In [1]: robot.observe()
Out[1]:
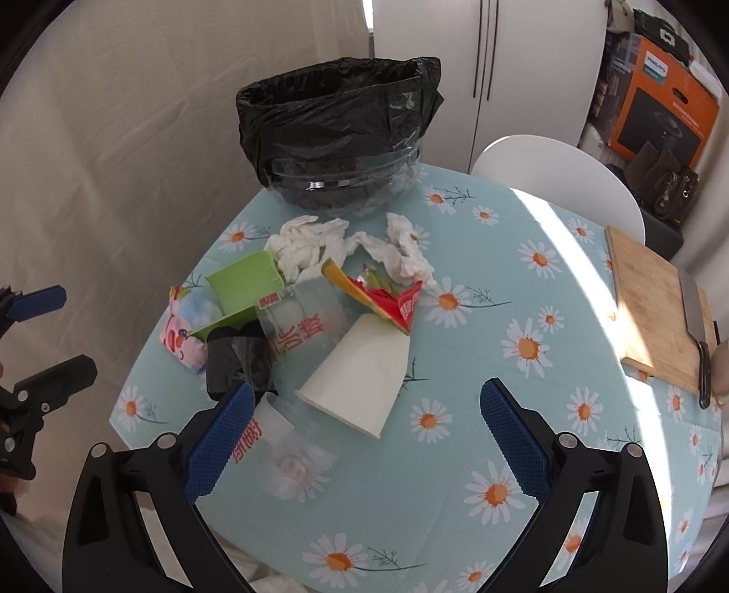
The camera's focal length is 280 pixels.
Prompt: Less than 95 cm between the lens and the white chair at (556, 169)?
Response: Yes

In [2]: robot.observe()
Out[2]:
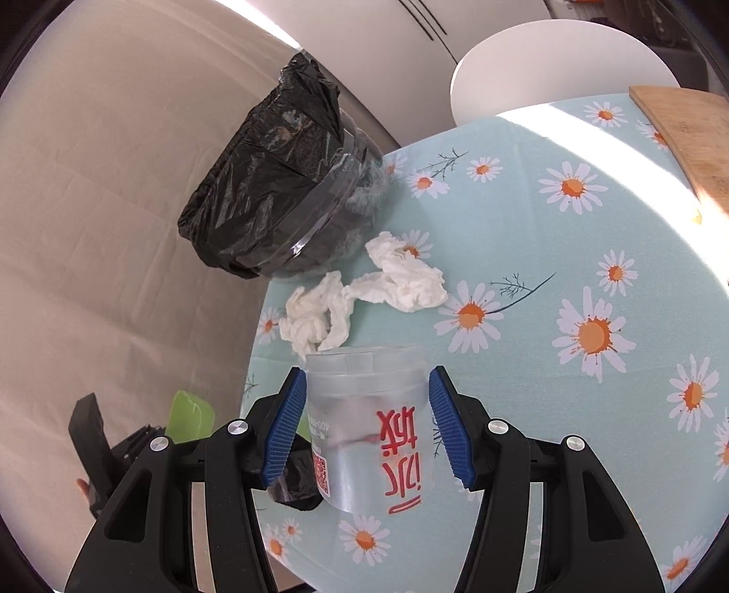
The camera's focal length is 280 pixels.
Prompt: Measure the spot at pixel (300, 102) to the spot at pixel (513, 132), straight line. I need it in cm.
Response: 23.3 cm

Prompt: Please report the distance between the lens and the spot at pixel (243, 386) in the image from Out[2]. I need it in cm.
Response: 60.5 cm

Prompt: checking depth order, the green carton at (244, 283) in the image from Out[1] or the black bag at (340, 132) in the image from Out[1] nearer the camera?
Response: The black bag

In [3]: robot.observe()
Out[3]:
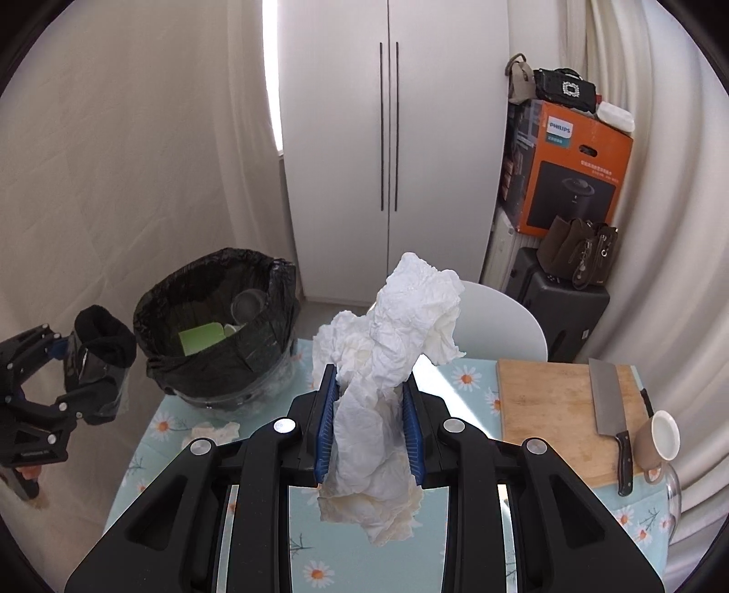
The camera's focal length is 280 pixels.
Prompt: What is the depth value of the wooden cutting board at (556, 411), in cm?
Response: 35.8 cm

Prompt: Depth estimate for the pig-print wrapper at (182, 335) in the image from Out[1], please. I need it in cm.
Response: 26.7 cm

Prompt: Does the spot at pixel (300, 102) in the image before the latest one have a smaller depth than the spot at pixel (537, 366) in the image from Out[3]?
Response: Yes

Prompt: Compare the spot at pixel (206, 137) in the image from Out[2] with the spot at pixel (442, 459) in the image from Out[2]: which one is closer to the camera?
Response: The spot at pixel (442, 459) in the image from Out[2]

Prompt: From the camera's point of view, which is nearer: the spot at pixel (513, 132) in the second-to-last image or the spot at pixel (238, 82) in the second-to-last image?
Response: The spot at pixel (513, 132) in the second-to-last image

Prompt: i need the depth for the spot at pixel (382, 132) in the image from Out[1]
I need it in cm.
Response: 24.4 cm

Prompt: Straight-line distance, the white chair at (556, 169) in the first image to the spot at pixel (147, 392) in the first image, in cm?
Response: 74.4 cm

